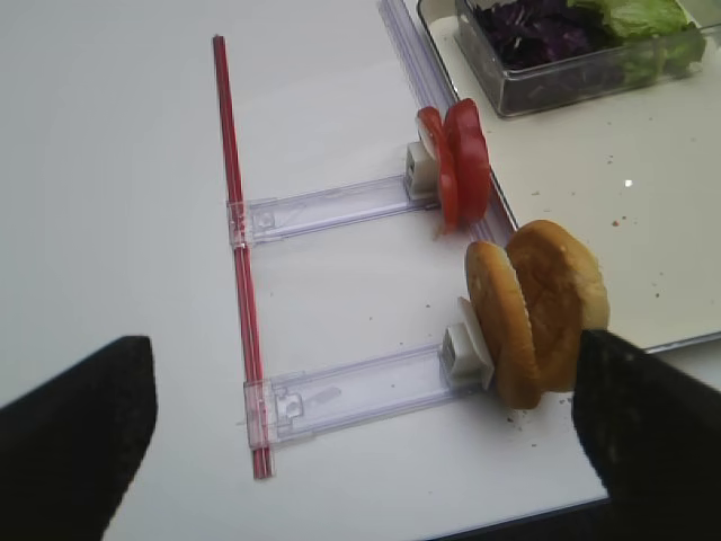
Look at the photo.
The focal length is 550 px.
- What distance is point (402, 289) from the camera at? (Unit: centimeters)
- The camera is separated from point (402, 289) by 36.7 centimeters.
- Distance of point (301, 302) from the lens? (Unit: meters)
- From where the picture was taken, point (301, 302) is about 0.366 meters away.
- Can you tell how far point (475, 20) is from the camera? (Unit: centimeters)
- Seen from the camera, point (475, 20) lies at a depth of 44.8 centimeters.
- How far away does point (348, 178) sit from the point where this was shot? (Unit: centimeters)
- The distance between the lens and point (348, 178) is 42.1 centimeters.
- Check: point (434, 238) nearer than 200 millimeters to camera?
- no
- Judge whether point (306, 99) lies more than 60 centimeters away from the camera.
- no
